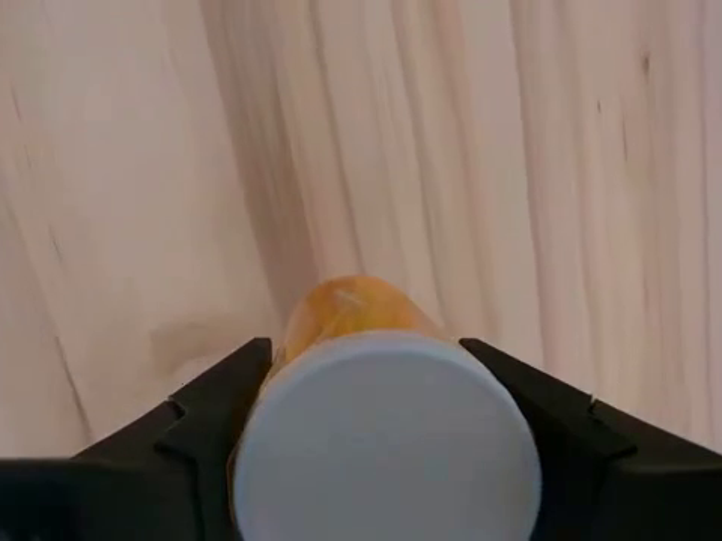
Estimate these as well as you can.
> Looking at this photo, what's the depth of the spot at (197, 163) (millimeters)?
236 millimeters
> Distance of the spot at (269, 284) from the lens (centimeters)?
25.5 centimeters
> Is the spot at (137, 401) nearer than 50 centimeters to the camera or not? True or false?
true
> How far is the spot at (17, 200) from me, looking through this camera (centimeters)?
22.5 centimeters
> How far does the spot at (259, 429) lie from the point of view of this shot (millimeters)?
71 millimeters
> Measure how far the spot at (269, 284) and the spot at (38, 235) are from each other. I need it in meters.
0.118 meters
